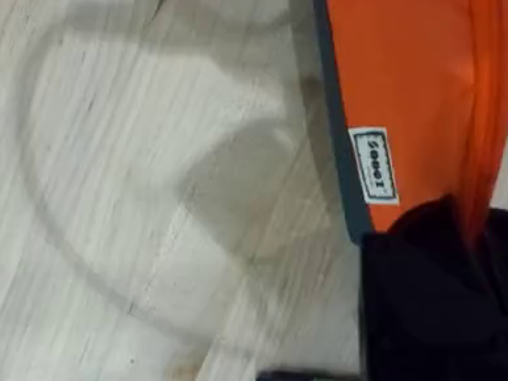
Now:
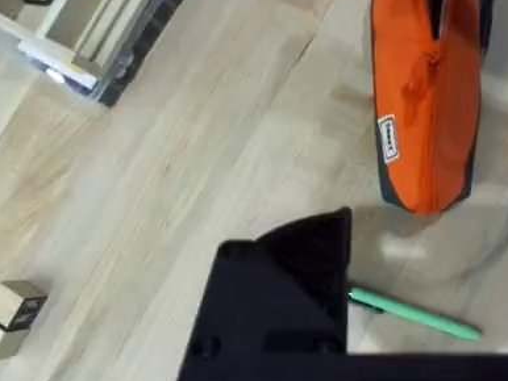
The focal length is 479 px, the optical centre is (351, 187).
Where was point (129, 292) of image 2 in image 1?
out of view
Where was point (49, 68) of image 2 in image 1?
out of view
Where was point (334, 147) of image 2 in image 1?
[255, 175]
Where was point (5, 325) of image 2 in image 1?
out of view
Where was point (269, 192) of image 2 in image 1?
[148, 263]
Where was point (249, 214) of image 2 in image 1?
[118, 304]
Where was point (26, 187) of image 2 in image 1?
out of view
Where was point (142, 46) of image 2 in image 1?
out of view
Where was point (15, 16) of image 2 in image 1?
out of view
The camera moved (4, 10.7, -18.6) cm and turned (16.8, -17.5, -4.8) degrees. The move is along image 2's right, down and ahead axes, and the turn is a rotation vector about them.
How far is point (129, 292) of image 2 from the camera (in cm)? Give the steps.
In image 1: out of view, so can't triangulate
Depth ≈ 44.3 cm
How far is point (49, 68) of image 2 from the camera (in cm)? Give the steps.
In image 1: out of view, so can't triangulate
Depth ≈ 45.2 cm
